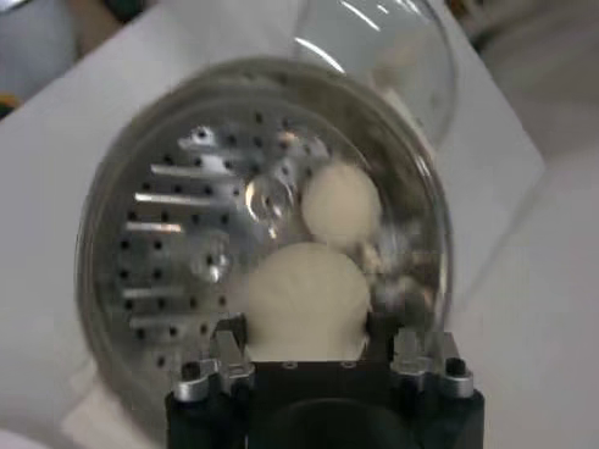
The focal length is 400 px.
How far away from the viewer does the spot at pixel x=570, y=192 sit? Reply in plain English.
647 mm.

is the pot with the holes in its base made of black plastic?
no, it's shiny silver metal

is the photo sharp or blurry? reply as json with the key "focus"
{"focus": "blurry"}

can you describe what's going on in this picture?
a gripper is reaching over a round metal steamer with a perforated base, which has pale, rounded bun-like items inside. the steamer sits on a white surface, with a clear glass lid lying beside it.

